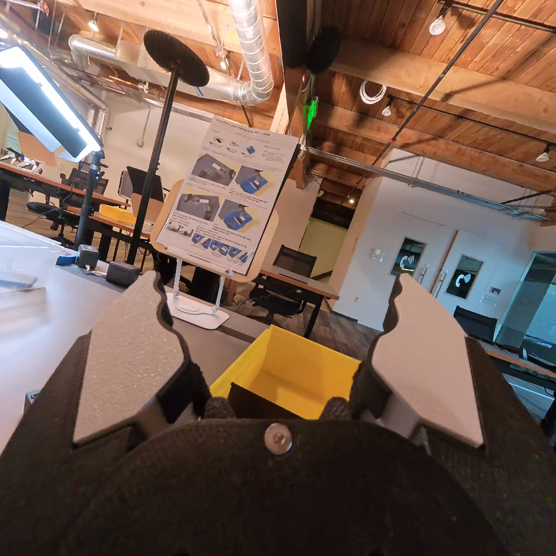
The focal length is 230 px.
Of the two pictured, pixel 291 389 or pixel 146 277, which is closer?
pixel 146 277

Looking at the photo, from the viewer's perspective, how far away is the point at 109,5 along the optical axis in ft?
9.420

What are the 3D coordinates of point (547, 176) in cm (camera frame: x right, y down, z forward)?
(425.7, -159.9, 368.6)

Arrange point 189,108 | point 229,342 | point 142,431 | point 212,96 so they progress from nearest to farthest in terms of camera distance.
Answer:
point 142,431
point 229,342
point 212,96
point 189,108

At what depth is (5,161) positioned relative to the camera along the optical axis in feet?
7.726

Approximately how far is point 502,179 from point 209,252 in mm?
5341

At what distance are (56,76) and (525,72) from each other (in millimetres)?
6639

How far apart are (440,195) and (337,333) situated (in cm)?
335.7

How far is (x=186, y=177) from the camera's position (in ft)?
2.273

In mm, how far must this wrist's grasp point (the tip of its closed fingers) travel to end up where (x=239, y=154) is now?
672

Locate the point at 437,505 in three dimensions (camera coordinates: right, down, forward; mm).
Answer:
(28, 40, 41)

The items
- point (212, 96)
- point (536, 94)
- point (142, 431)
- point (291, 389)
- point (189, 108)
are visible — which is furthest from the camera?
point (189, 108)

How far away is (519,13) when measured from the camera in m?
1.957

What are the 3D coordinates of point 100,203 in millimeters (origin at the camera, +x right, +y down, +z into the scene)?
(-1867, -779, 2448)

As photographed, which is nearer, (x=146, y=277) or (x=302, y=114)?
(x=146, y=277)

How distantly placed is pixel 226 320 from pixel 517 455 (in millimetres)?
709

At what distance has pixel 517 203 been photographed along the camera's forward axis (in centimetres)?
422.6

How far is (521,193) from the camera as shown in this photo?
4.202 m

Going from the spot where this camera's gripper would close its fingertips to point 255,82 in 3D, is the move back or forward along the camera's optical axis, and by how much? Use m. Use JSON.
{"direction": "forward", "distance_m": 2.534}

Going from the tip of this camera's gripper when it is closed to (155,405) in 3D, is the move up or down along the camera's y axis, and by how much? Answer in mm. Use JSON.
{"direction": "down", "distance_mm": 42}

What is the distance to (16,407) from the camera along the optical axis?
10.37 inches

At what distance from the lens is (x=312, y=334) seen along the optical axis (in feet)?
10.181

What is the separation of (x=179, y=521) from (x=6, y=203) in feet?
12.687

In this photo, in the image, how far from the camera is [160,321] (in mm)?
85

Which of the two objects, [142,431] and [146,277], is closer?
[142,431]

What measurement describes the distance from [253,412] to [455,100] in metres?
3.770

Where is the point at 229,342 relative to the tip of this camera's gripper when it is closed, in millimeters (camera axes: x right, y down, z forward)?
(-123, 173, 452)
